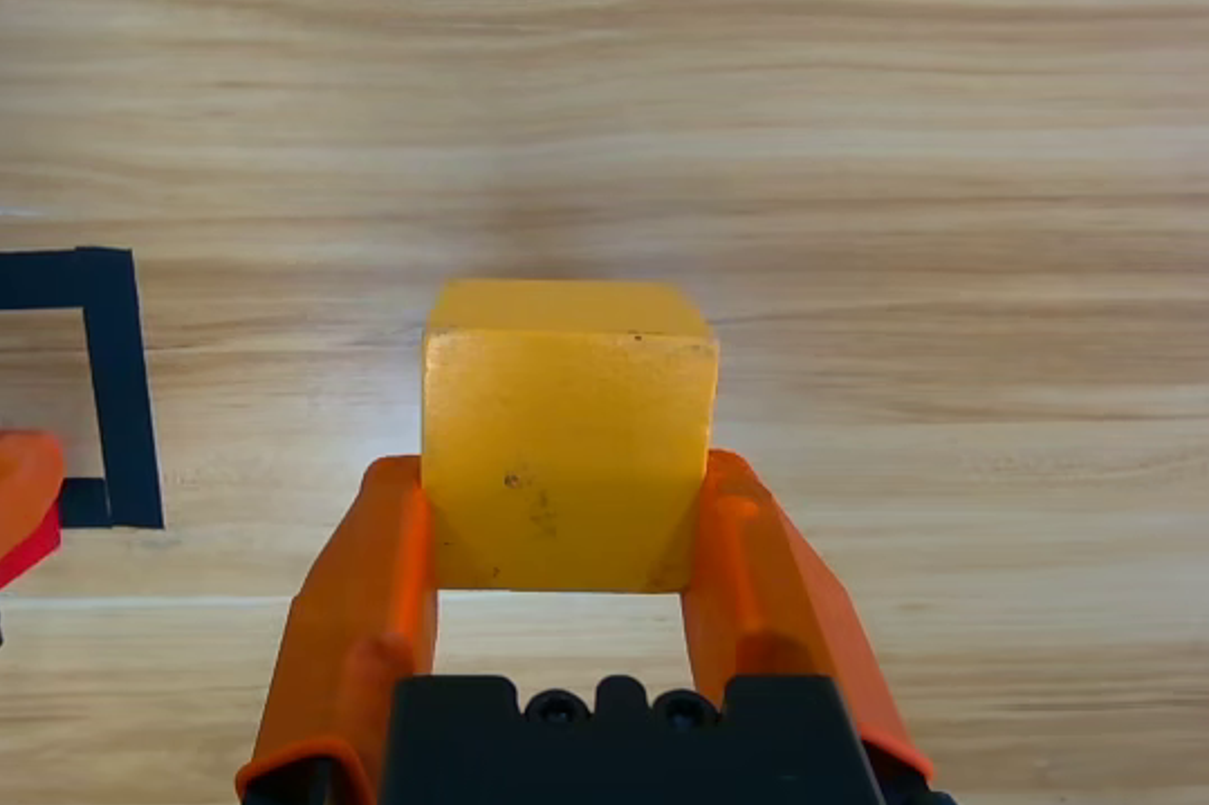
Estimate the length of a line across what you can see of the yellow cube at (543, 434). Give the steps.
True size ≈ 4.0 cm
Opposite edges: (421, 432), (706, 438)
Apparent size = √((706 − 421)² + (438 − 432)²) = 285 px
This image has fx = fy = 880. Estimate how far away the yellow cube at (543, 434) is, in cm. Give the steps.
Distance = focal length × true size ÷ apparent size = 880 × 4.0 ÷ 285 = 12.4 cm
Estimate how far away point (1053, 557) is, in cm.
32.9
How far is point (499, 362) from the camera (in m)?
0.12
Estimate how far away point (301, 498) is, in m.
0.32
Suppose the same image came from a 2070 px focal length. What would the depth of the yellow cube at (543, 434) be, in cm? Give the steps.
Distance = focal length × true size ÷ apparent size = 2070 × 4.0 ÷ 285 = 29.1 cm
